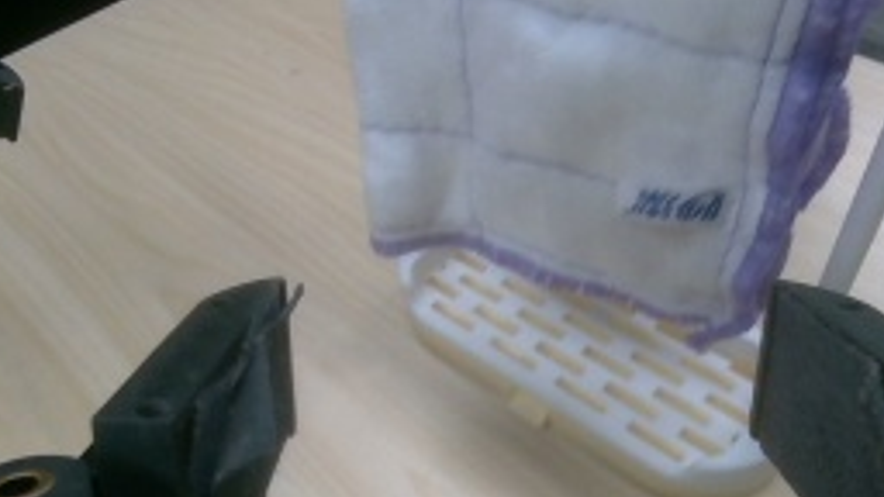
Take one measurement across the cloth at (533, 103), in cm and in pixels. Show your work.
Real size ≈ 12.5 cm
Edges: (360, 103), (844, 103)
Size in the image = 844 − 360 = 484 px
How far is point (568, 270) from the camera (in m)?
0.217
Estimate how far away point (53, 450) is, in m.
0.306
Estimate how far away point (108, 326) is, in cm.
34.8
